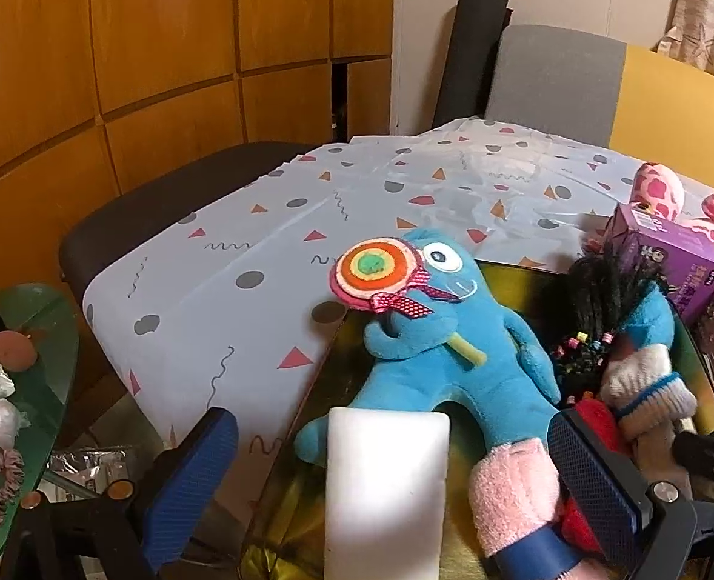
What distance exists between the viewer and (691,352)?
20.0cm

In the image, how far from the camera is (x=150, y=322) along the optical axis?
0.330 meters

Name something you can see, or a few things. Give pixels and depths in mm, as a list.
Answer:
- gold tray (299, 488): 194 mm
- counter (249, 253): 422 mm

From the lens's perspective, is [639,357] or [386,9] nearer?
[639,357]

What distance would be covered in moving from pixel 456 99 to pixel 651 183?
2.948 ft

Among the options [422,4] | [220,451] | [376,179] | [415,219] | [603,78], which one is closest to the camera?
[220,451]

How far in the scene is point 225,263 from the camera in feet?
1.338

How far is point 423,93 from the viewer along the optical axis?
1.325 metres

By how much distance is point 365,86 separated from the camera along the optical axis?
123.1 cm

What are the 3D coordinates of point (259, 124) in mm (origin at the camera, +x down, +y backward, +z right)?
(-459, -940, -279)

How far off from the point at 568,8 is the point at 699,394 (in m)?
1.267

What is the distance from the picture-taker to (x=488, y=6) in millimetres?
880

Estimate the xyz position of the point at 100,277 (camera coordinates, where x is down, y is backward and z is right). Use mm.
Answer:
(-18, -402, -336)

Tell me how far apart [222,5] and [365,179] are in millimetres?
634

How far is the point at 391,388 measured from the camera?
20.6 cm

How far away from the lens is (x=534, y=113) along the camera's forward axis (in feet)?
2.878

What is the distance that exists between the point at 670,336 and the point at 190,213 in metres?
0.612

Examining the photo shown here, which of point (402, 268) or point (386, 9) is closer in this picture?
point (402, 268)
